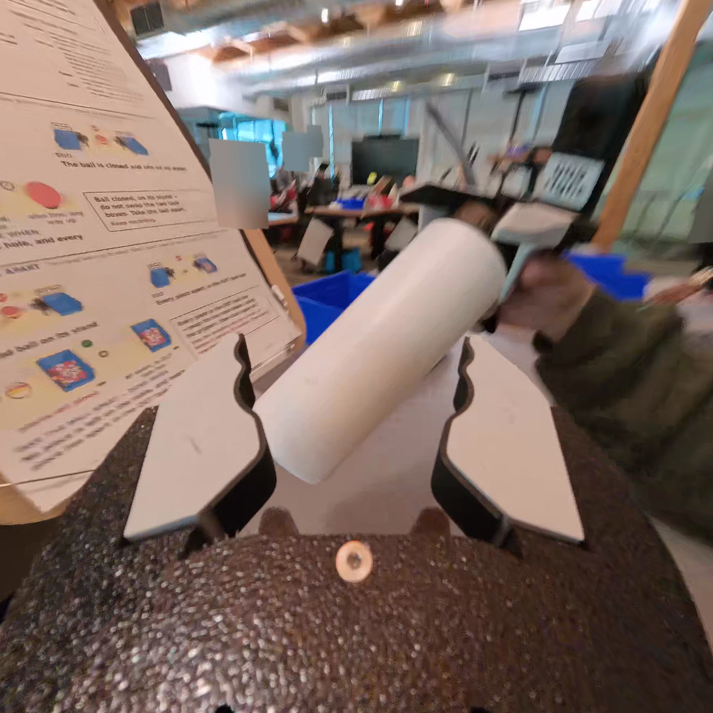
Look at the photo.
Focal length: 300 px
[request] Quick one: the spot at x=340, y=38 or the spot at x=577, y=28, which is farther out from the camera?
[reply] The spot at x=340, y=38
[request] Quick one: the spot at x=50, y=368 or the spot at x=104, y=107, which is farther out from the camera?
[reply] The spot at x=104, y=107
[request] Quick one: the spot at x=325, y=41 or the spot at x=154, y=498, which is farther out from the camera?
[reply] The spot at x=325, y=41
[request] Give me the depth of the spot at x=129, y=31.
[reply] 412 cm
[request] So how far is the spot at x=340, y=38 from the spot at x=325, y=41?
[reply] 27 cm
